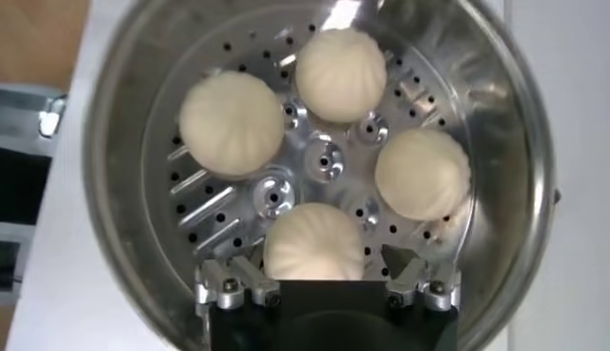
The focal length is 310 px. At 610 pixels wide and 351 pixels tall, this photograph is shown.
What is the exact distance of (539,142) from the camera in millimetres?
211

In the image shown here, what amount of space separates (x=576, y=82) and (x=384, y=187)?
0.33m

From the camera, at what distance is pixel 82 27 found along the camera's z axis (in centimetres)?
110.9

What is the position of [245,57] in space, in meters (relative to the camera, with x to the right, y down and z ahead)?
(-0.054, -0.102, 0.266)

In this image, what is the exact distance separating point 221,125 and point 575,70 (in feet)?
1.44

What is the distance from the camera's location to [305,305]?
0.14 m

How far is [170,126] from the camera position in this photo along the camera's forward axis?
244 mm

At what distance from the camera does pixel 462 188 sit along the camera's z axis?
0.23 m

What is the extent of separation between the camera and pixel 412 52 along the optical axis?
0.941ft

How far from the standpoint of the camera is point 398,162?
23.6 cm

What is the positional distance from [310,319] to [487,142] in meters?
0.20

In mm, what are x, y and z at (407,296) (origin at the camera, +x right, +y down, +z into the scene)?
(46, 56, 145)

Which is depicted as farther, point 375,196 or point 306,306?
point 375,196

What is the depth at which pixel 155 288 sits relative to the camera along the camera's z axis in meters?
0.18

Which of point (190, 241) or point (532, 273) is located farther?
point (190, 241)

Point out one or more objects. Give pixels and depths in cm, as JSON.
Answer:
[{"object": "steamer", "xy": [124, 143], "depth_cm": 19.9}]

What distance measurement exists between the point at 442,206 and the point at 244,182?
0.15m
